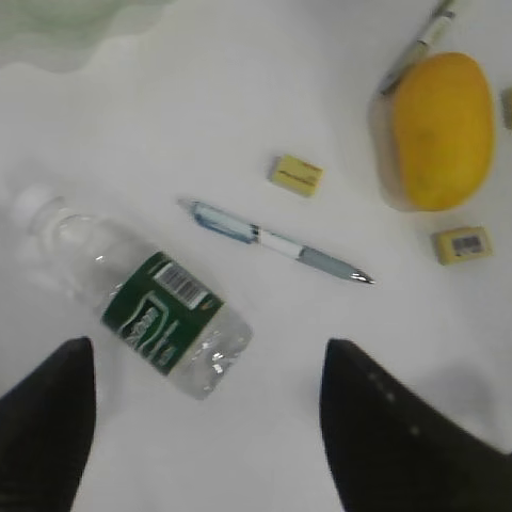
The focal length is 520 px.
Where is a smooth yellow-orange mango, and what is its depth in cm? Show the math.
Location: (443, 100)
Edge pixels: (443, 53), (443, 209)
Size in pixels = 209 − 53 = 156 px
True size ≈ 11.0 cm
Distance from the camera = focal length × true size / size in pixels = 520 × 11.0 / 156 = 36.7 cm
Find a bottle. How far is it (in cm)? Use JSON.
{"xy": [142, 293], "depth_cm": 30.9}
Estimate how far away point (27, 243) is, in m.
0.373
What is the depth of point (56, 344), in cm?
35.6
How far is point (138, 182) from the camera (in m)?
0.386
